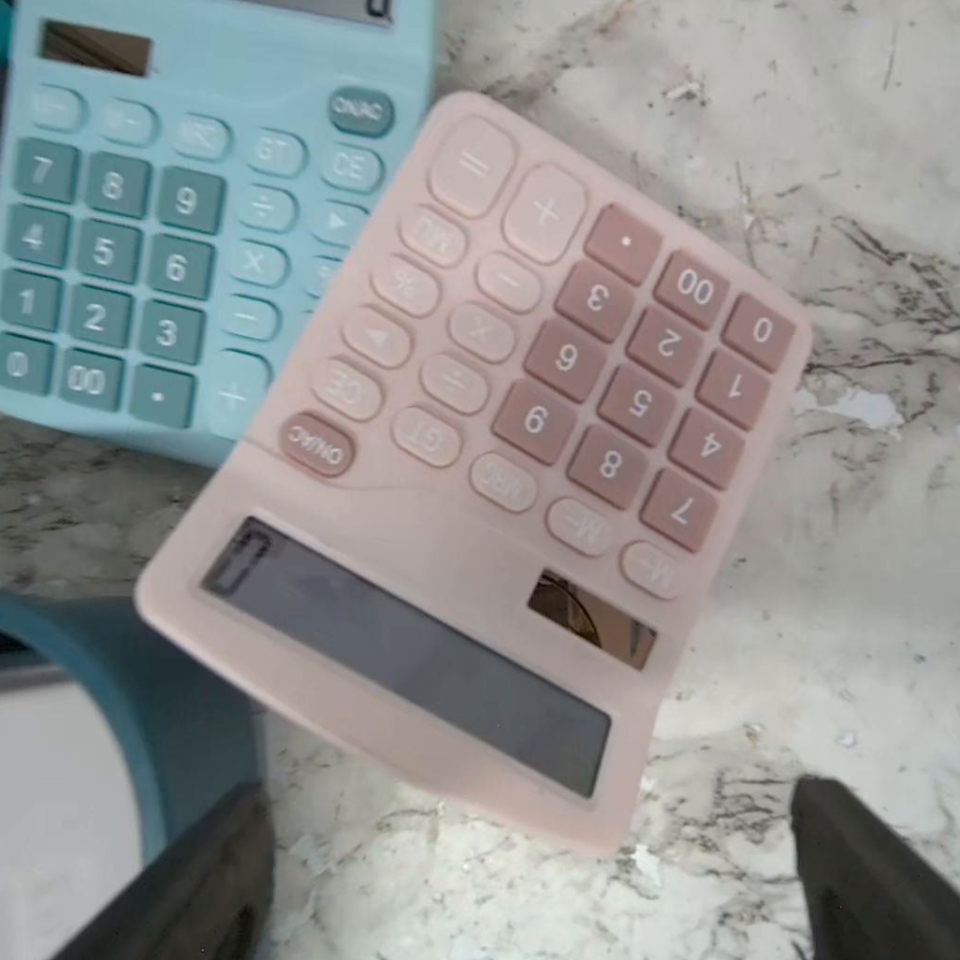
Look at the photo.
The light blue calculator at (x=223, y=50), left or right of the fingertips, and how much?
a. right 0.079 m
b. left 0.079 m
b
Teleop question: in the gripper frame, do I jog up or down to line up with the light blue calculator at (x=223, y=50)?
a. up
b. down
a
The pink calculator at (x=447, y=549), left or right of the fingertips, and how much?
Left 0.016 m.
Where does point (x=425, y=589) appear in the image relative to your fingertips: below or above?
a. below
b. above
b
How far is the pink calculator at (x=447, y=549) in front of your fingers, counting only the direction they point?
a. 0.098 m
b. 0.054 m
b
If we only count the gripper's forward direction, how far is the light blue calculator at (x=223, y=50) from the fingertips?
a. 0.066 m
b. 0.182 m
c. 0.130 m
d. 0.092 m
c
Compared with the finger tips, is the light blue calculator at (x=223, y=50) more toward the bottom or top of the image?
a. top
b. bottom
a
